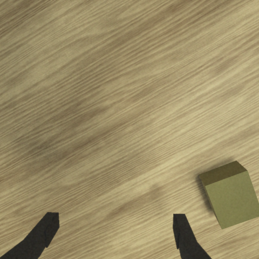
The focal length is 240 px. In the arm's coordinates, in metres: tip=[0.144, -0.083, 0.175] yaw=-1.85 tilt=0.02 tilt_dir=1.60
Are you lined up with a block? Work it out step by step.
Block: at (231, 194)
Where the gripper would land: (126, 174)
Offset right in the picture: about 0.097 m
Offset up in the picture: about -0.007 m
Picture right, in the arm's axes = (cos(yaw), sin(yaw)) = (cos(-1.85), sin(-1.85)) = (-0.276, -0.961)
Picture up, in the arm's axes = (-sin(yaw), cos(yaw)) = (0.961, -0.276)
Move = offset right * picture right + offset up * picture up = 0.097 * (-0.276, -0.961) + (-0.007) * (0.961, -0.276) = (-0.033, -0.091) m
New position = tip + move = (0.144, -0.083) + (-0.033, -0.091) = (0.111, -0.174) m
Distance to move = sqrt((-0.033)^2 + (-0.091)^2) = 0.097 m
Lined up (within 0.02 m)? 0.097 >= 0.02, so no
